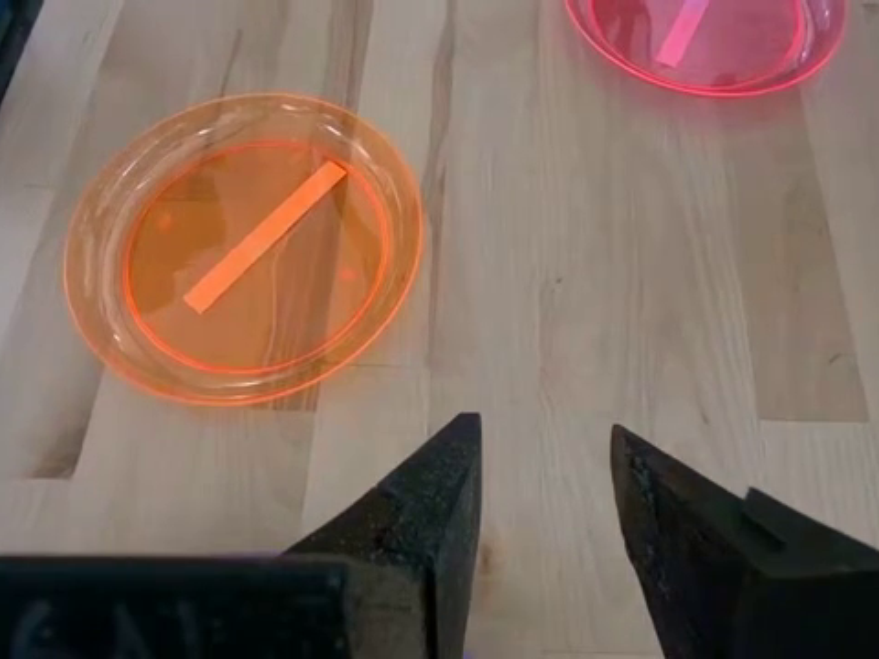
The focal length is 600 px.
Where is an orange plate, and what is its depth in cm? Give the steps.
Position in the image: (204, 220)
Opposite edges: (121, 372), (368, 125)
Span in the image = √((368 − 121)² + (372 − 125)²) = 349 px
Actual span ≈ 16.1 cm
Depth = focal length × actual span ÷ span in the image = 600 × 16.1 ÷ 349 = 27.7 cm
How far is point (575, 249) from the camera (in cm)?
27.6
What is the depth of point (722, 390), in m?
0.253
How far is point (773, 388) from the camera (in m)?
0.253
